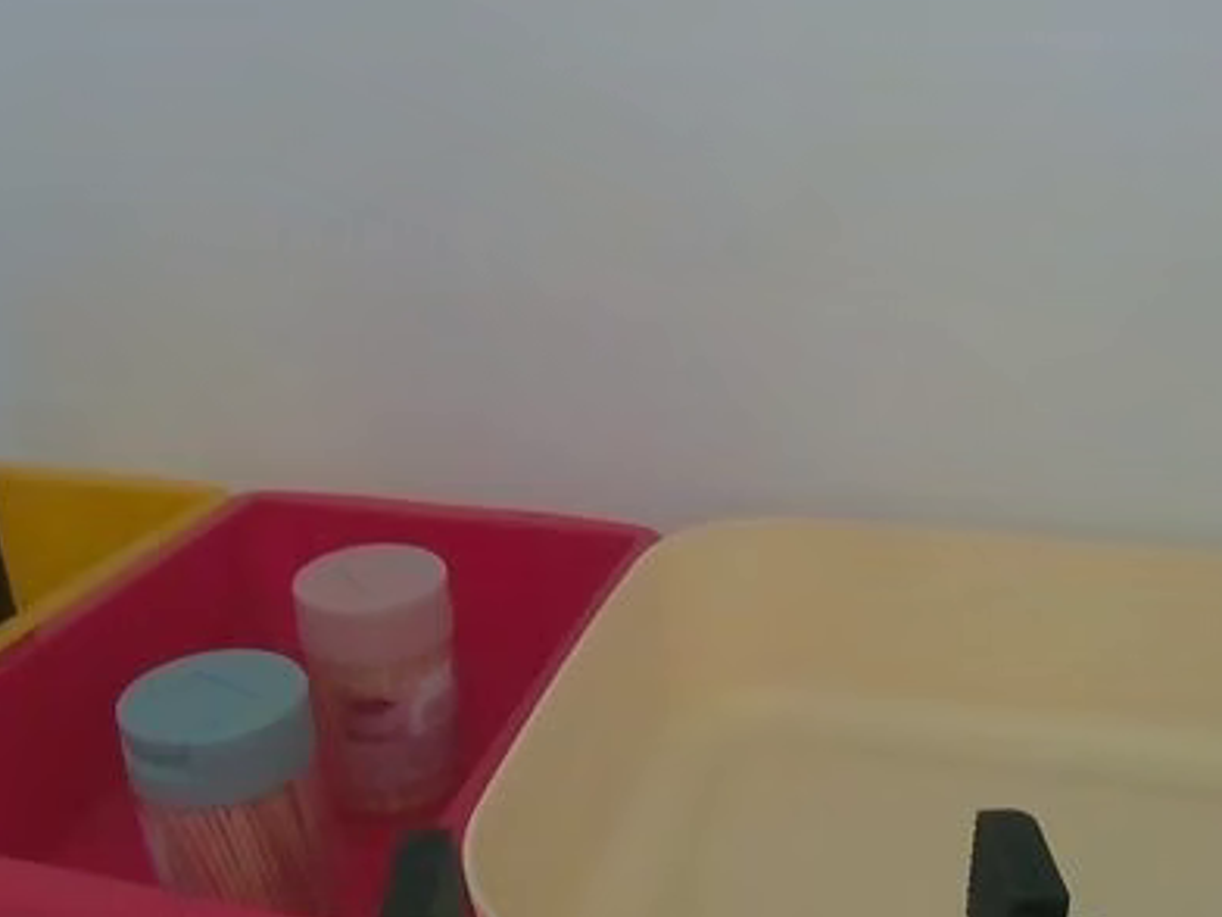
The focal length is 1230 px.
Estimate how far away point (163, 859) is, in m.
0.304
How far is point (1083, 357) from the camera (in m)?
0.405
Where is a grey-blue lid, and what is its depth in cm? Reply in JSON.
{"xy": [216, 734], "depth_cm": 28.7}
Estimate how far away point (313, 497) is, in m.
0.454
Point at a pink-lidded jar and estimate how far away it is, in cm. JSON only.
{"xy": [378, 619], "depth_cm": 33.5}
